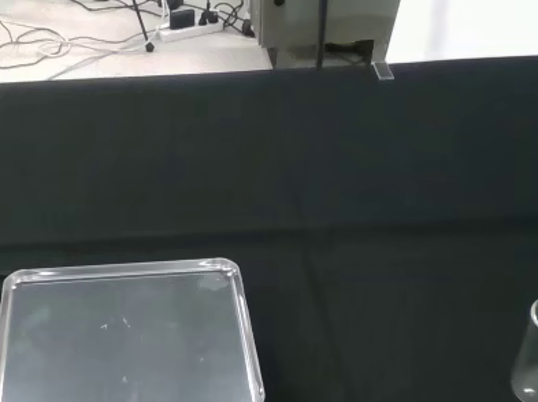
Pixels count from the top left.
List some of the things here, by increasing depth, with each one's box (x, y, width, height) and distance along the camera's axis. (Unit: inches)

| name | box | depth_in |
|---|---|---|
| white power strip | [159, 15, 66, 27] | 111.4 |
| black power adapter | [170, 8, 26, 22] | 112.7 |

